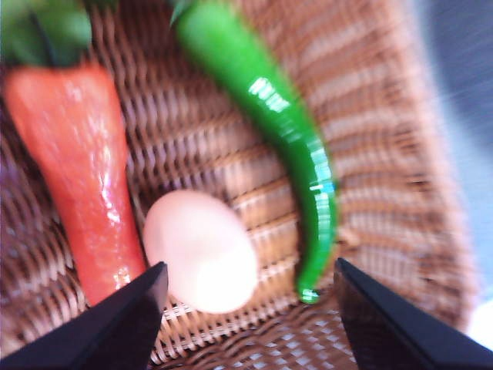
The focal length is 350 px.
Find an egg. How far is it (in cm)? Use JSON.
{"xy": [194, 233], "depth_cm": 15.1}
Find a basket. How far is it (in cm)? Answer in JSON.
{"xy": [348, 53], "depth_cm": 16.8}
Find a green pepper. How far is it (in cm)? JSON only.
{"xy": [212, 34], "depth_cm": 15.0}
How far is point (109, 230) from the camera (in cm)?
14.8
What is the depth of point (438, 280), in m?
0.173
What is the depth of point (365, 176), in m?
0.186
